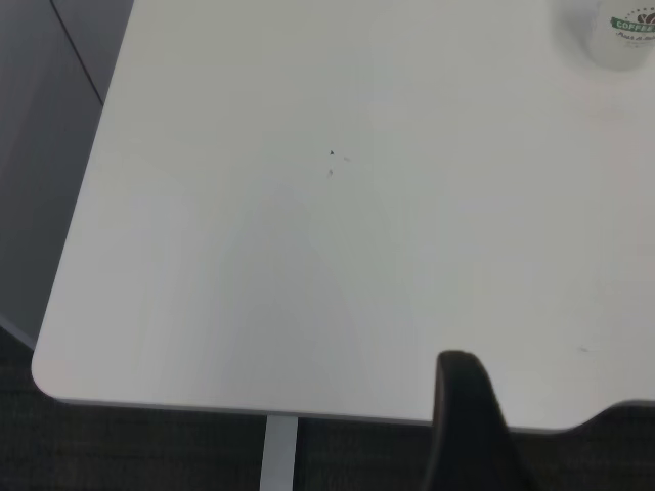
How far is pixel (264,135) to pixel (205,286) in centimeters? approximately 15.5 cm
Please report the distance between the lens and pixel (230,274). In centimeters, please. approximately 51.2 cm
What's the z-distance of pixel (264,135) from the camera in centimeters? approximately 57.2 cm
Has pixel (205,286) got more than 70 cm of space between it and the camera? no
Please report the distance between the lens and pixel (13,294). In centimeters, please. approximately 83.7 cm
